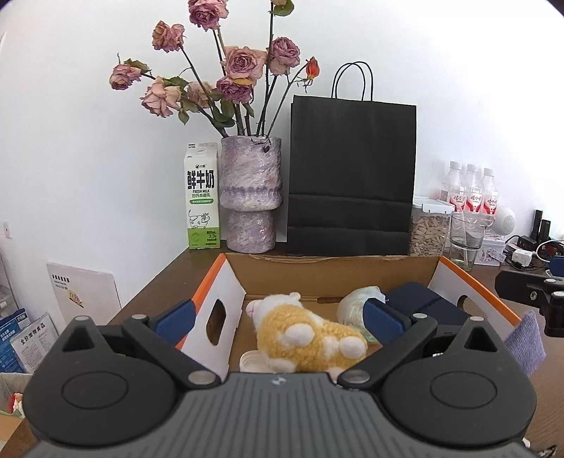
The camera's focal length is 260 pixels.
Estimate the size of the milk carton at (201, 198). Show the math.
True size ~ 23.7 cm
Opposite edges: (200, 143), (203, 248)
Size in pixels = sqrt((203 - 200)**2 + (248 - 143)**2) = 105 px
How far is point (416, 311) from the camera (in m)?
0.288
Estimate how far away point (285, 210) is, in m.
0.595
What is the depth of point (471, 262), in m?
0.466
